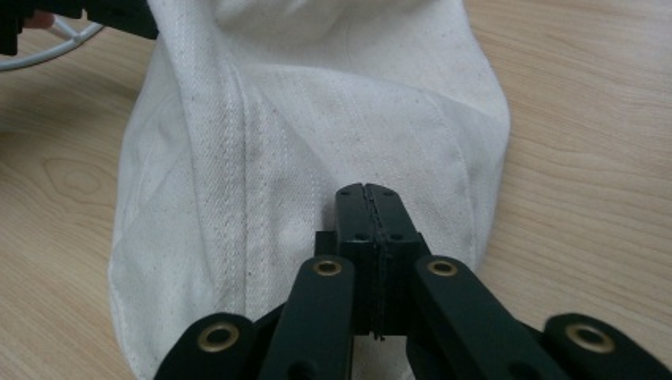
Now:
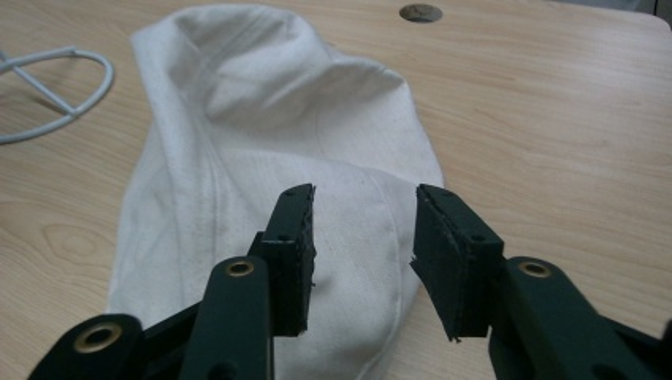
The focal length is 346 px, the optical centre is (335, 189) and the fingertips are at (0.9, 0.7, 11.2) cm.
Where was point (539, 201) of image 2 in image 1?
[634, 145]
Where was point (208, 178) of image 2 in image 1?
[232, 82]
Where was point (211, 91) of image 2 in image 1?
out of view
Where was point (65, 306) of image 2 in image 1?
[67, 247]
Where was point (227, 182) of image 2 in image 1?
[256, 92]
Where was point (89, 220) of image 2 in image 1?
[92, 155]
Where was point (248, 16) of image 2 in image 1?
out of view
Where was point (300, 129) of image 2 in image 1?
[328, 47]
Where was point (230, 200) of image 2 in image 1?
[262, 115]
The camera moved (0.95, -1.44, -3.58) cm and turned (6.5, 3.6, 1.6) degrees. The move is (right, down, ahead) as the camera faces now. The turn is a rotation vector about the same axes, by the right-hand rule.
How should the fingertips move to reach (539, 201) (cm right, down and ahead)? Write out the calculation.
Match in image 1: (634, 145)
Lens distortion: small
Corrected for the turn = (634, 145) rotated by (-6.5, -3.6, -1.6) degrees = (595, 178)
Shift in x = 595 - 539 = 56 px
Pixels from centre = 595 - 335 = 260 px
Depth = (focal length * move right - pixels from centre * move ahead) / shift = (346 * 0.95 - 260 * (-3.58)) / 56 = (328.7 - (-930.8)) / 56 = 1259.5 / 56 = 22.5 cm
Right of the camera = (x - centre x) * depth / focal length = (539 - 335) * 22.5 / 346 = 13.3 cm
Down from the camera = (y - centre y) * depth / focal length = (201 - 189) * 22.5 / 346 = 0.8 cm
Offset = (right, down, depth) - fingertips = (13.3, 0.8, 22.5) - (0.9, 0.7, 11.2) = (12.4, 0.1, 11.3) cm
Is that point where the fingertips would close? no
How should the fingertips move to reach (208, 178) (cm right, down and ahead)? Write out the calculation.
Match in image 1: (232, 82)
Lens distortion: small
Corrected for the turn = (232, 82) rotated by (-6.5, -3.6, -1.6) degrees = (209, 125)
Shift in y = 125 - 178 = -53 px
Pixels from centre = 125 - 189 = -64 px
Depth = (focal length * move down - pixels from centre * move ahead) / shift = (346 * (-1.44) - (-64) * (-3.58)) / (-53) = (-498.24 - 229.12) / (-53) = -727.36 / (-53) = 13.7 cm
Right of the camera = (x - centre x) * depth / focal length = (208 - 335) * 13.7 / 346 = -5.0 cm
Down from the camera = (y - centre y) * depth / focal length = (178 - 189) * 13.7 / 346 = -0.4 cm
Offset = (right, down, depth) - fingertips = (-5.0, -0.4, 13.7) - (0.9, 0.7, 11.2) = (-5.9, -1.1, 2.5) cm
Is that point where the fingertips would close? no
